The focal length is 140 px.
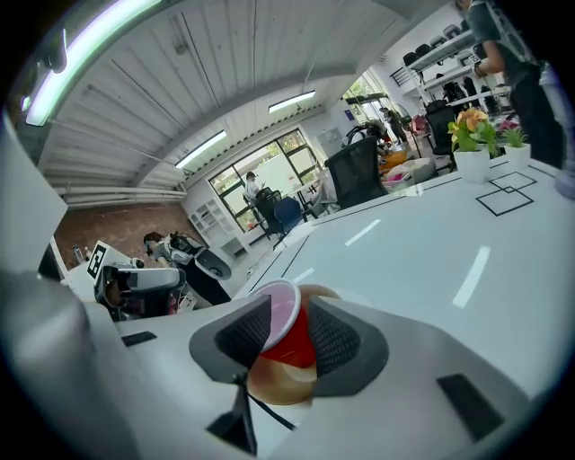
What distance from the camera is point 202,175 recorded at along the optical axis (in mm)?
3667

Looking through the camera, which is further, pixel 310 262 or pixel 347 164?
pixel 347 164

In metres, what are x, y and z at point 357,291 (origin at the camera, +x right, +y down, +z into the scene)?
(0.095, 0.081, 0.165)

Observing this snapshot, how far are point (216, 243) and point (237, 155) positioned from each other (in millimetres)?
2870

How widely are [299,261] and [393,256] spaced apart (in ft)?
0.648

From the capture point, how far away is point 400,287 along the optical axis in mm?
130

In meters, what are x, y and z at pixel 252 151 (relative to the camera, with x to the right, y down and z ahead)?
(-1.110, -2.578, 3.923)

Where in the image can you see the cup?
(293,336)

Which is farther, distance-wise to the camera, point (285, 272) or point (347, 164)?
point (347, 164)

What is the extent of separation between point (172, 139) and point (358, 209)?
3.168 m

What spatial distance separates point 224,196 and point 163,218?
6.498 ft

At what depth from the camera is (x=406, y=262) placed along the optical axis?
149 millimetres

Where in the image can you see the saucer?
[279,382]

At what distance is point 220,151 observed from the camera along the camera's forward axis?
3.445 meters

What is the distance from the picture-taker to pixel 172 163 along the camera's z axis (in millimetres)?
2380

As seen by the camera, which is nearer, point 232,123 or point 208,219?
point 232,123

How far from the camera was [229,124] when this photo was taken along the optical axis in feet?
8.237

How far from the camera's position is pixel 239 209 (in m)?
4.410

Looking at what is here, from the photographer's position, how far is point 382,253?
190 millimetres
